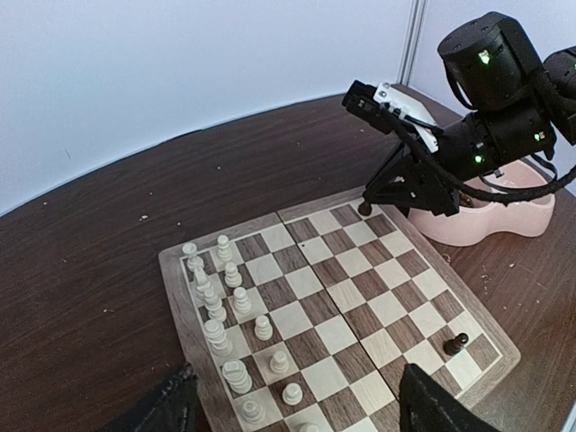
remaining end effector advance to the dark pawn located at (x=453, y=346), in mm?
106 millimeters ahead.
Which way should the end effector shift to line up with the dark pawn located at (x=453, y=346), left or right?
My answer: right.
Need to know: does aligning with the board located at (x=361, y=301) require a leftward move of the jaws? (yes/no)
no
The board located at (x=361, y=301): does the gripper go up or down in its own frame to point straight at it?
In the gripper's frame, pointing straight at the board located at (x=361, y=301) requires the gripper to move down.
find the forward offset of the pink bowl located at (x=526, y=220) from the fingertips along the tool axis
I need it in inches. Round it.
About 11 inches, forward only.
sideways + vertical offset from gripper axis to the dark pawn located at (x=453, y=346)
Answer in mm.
Move the gripper 140 millimeters to the right and 110 millimeters down.
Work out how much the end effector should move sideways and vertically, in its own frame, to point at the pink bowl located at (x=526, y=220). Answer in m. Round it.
The in-plane displacement from the gripper axis to the pink bowl located at (x=526, y=220) amounts to 0.35 meters to the right and 0.06 meters down.
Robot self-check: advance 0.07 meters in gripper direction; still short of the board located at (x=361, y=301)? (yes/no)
yes
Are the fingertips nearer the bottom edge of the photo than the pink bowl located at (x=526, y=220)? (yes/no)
Yes.
